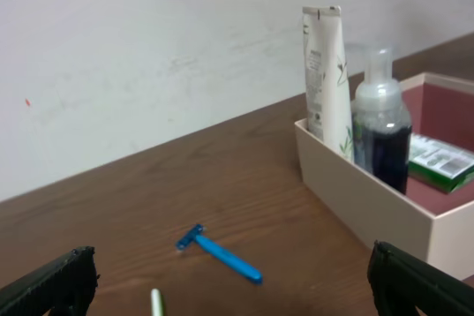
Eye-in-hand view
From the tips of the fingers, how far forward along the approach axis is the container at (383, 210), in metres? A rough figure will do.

It's 0.12 metres.

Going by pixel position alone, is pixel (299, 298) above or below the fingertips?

Pixel (299, 298) appears below the fingertips in the shot.

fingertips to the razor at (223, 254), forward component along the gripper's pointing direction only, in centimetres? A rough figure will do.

I'd say 16 centimetres.

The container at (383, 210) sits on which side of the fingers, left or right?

That's right.

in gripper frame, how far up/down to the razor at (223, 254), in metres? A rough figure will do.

Go 0.16 metres down.

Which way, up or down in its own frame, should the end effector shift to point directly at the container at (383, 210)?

The gripper should go down.

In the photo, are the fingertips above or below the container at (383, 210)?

In the photo, the fingertips are below the container at (383, 210).

